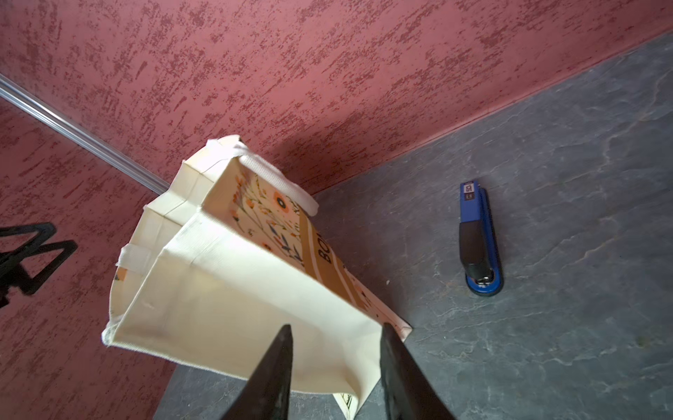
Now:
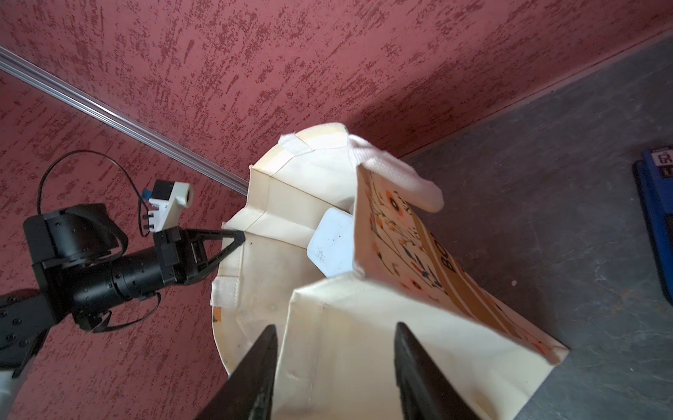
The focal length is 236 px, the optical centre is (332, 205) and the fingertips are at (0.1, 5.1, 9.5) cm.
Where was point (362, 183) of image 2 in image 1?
[235, 172]
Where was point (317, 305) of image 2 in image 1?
[184, 263]
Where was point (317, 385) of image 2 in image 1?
[173, 318]
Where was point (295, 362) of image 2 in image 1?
[154, 296]
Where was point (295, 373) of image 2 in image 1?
[152, 304]
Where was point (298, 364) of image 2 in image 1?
[157, 298]
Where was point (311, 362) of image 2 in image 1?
[171, 300]
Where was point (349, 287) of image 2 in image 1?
[205, 236]
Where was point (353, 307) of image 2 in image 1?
[219, 268]
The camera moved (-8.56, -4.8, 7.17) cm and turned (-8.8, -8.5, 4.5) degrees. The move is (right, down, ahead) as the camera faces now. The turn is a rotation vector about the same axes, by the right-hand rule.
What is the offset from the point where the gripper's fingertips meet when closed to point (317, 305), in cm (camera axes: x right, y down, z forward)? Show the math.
Same point in image 1: (184, 263)
Lens distortion: small
Without the rotation = (184, 263) rotated by (8.8, 8.5, -4.5) degrees = (235, 232)
Disparity in x = 235 - 317 = -82 px
Pixels from centre = 235 - 332 = -97 px
Depth = (focal length × move right - pixels from centre × move ahead) / disparity = (236 × (-8.56) - (-97) × 7.17) / (-82) = (-2020.16 - (-695.49)) / (-82) = -1324.67 / (-82) = 16.2 cm
Right of the camera ≈ -1.0 cm
Down from the camera ≈ 6.4 cm
Offset = (right, down, depth) - fingertips = (-1.0, 6.4, 16.2) - (0.1, 5.1, 9.5) = (-1.1, 1.3, 6.7) cm
Between the fingers? no
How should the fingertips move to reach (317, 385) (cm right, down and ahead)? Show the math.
Same point in image 1: (173, 318)
Lens distortion: small
Without the rotation = (173, 318) rotated by (8.8, 8.5, -4.5) degrees = (233, 279)
Disparity in y = 279 - 385 = -106 px
Pixels from centre = 279 - 205 = 74 px
Depth = (focal length × move down - pixels from centre × move ahead) / disparity = (236 × (-4.8) - 74 × 7.17) / (-106) = (-1132.8 - 530.58) / (-106) = -1663.38 / (-106) = 15.7 cm
Right of the camera ≈ -1.0 cm
Down from the camera ≈ 11.2 cm
Offset = (right, down, depth) - fingertips = (-1.0, 11.2, 15.7) - (0.1, 5.1, 9.5) = (-1.1, 6.1, 6.2) cm
Between the fingers? no
